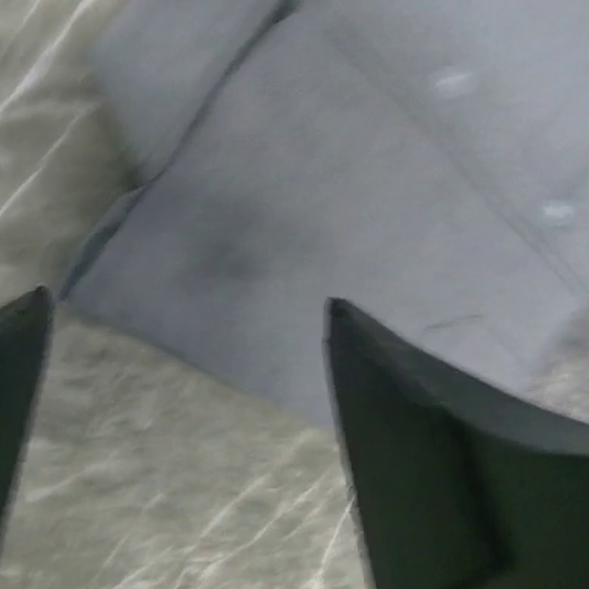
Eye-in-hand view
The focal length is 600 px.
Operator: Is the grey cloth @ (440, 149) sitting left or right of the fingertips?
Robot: Right, I think.
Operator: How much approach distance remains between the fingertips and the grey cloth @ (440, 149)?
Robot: About 8.0 cm along the axis.
